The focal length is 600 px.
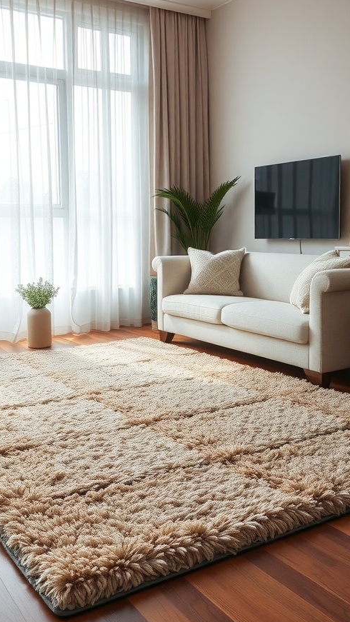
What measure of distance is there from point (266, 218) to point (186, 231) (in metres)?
1.00

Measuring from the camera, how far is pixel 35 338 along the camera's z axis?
4.64m

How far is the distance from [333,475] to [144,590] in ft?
2.79

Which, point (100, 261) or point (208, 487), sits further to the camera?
point (100, 261)

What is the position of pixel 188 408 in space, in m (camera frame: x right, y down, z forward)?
(0.06, 0.47, 2.91)

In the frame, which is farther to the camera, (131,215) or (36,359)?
(131,215)

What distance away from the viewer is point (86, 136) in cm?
524

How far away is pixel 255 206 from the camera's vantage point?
5.19m

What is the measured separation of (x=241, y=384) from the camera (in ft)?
11.1

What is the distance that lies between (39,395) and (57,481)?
1162 millimetres

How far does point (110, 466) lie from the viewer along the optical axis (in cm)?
220

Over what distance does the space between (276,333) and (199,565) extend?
206 centimetres

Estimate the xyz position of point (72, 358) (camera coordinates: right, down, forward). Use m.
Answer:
(-0.71, 0.33, 4.19)

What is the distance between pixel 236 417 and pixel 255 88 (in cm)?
347

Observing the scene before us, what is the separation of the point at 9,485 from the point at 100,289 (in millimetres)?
3519

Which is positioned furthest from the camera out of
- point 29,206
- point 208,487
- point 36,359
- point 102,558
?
point 29,206

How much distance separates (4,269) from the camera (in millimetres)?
4970

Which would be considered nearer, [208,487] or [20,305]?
[208,487]

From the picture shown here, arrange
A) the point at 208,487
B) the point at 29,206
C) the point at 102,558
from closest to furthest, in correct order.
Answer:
the point at 102,558, the point at 208,487, the point at 29,206

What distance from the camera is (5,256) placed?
16.3 feet

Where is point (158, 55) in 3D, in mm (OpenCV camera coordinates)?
(-153, -2331, 5483)

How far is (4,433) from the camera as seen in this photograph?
257 cm

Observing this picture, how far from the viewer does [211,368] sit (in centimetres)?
382
